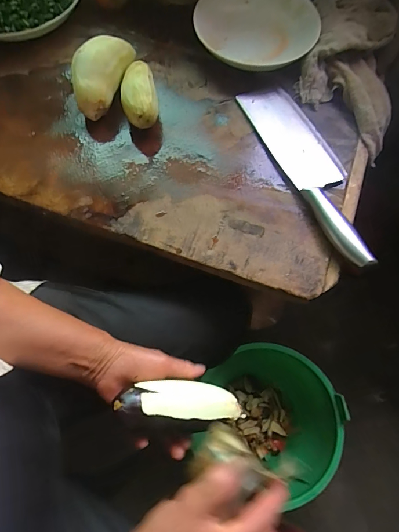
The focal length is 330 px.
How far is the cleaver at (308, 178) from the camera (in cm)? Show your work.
Endpoints: (259, 90), (376, 263)
Actual size ≈ 26.1 cm
Size in pixels = sqrt((376 - 259)^2 + (263 - 90)^2) = 209 px
Distance from the camera = focal length * actual size / size in pixels = 330 * 26.1 / 209 = 41.2 cm
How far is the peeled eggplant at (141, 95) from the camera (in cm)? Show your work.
Endpoints: (133, 61), (147, 128)
Actual size ≈ 9.0 cm
Size in pixels = sqrt((147 - 133)^2 + (128 - 61)^2) = 68 px
Distance from the camera = focal length * actual size / size in pixels = 330 * 9.0 / 68 = 43.7 cm
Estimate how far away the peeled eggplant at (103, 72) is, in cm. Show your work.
Endpoints: (124, 40), (84, 116)
Actual size ≈ 11.4 cm
Size in pixels = sqrt((124 - 84)^2 + (116 - 40)^2) = 86 px
Distance from the camera = focal length * actual size / size in pixels = 330 * 11.4 / 86 = 43.7 cm
